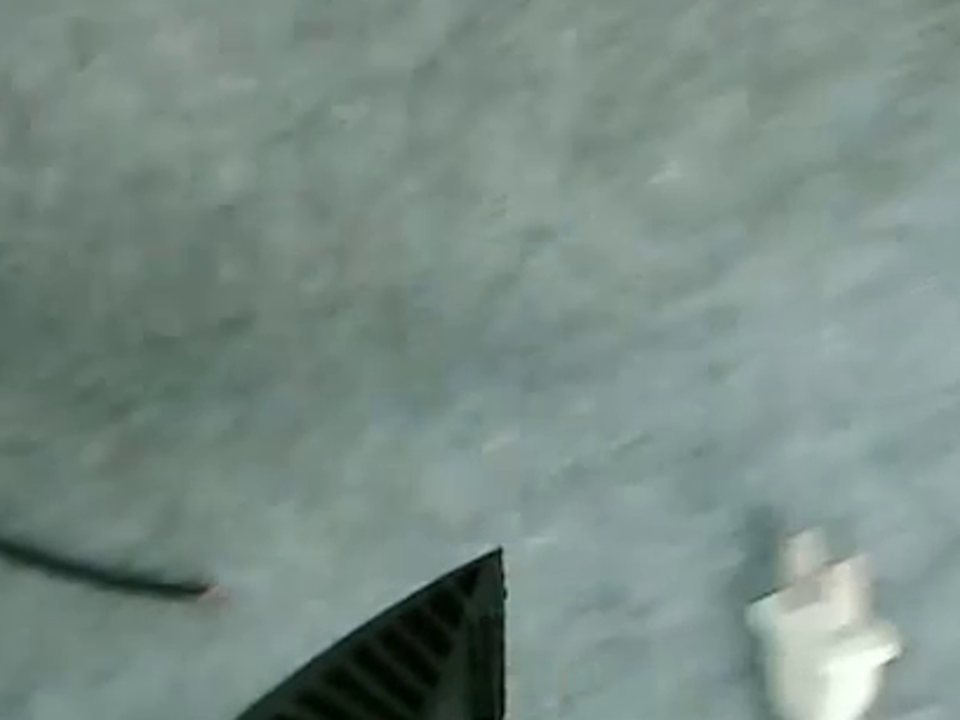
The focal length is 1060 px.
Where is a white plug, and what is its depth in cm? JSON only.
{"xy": [827, 652], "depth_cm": 18.4}
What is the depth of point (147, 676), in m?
0.222
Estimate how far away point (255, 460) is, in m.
0.208
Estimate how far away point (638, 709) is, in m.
0.209
